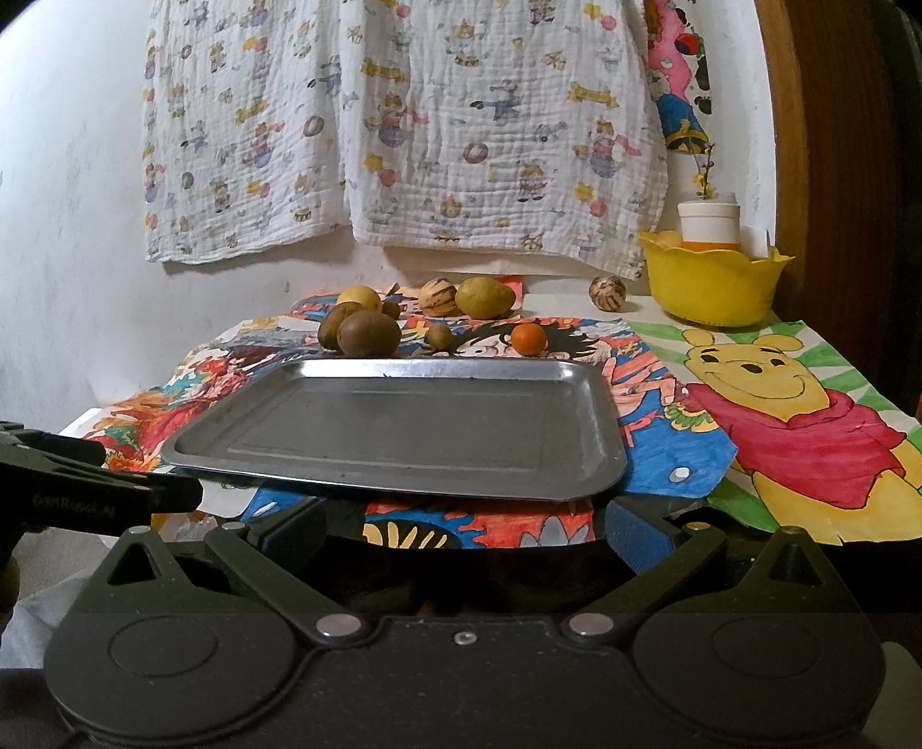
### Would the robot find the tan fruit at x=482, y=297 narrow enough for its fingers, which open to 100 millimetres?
yes

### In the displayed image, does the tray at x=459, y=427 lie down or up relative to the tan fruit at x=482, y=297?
down

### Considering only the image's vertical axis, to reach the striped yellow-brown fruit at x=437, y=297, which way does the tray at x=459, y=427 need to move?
up

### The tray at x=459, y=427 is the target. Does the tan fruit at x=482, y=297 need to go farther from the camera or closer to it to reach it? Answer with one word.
closer

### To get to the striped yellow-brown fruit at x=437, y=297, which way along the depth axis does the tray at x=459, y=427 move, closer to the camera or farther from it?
farther

